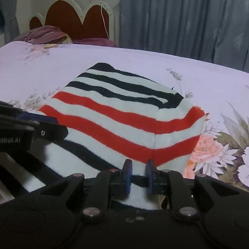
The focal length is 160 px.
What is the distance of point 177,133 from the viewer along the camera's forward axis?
0.547 feet

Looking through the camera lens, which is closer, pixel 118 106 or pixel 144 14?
pixel 118 106

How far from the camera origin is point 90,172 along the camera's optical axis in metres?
0.15

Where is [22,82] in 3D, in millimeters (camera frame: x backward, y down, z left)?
(-377, -115, 281)

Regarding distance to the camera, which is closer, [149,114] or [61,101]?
[149,114]

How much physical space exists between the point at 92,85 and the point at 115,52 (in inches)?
12.05

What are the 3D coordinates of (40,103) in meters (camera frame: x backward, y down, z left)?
(-0.297, -0.041, 0.171)

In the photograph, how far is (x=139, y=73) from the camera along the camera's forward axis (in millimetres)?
374

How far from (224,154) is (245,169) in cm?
3.9

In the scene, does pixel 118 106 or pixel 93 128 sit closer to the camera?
pixel 93 128

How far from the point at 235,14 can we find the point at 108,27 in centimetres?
120.5

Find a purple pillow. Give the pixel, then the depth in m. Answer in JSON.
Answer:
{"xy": [45, 34], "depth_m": 1.298}

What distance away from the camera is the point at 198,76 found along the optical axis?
368mm

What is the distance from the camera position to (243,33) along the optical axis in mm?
887

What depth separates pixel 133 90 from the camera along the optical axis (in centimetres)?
22.7

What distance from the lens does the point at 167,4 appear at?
3.602 ft

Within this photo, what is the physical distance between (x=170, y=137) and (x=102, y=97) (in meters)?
0.11

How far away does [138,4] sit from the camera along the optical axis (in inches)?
47.18
